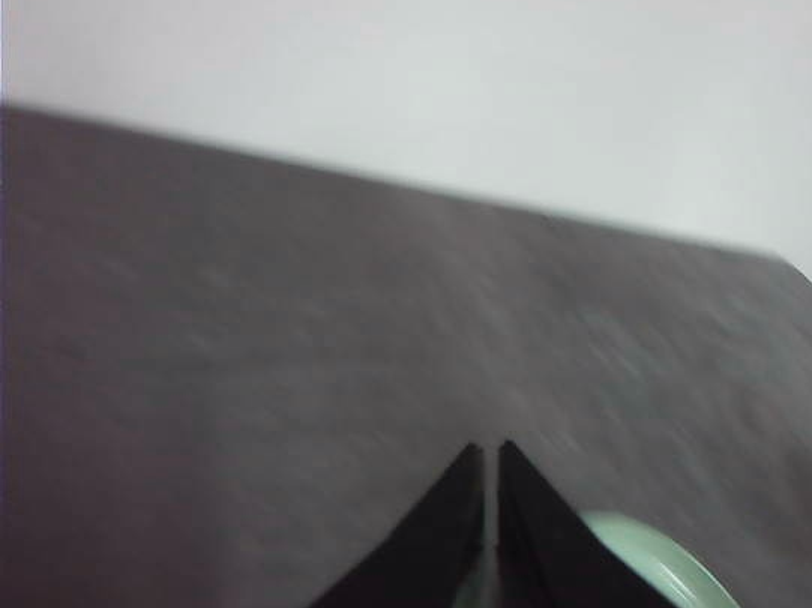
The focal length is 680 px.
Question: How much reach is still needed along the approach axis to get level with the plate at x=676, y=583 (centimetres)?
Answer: 29.5 cm

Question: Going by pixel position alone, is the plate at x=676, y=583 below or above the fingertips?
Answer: Below

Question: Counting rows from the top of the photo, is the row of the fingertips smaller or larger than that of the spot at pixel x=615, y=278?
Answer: Larger

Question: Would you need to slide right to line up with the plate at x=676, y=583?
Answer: Yes

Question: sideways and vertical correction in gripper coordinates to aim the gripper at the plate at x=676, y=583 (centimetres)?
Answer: Right 13.5 cm / down 30.2 cm

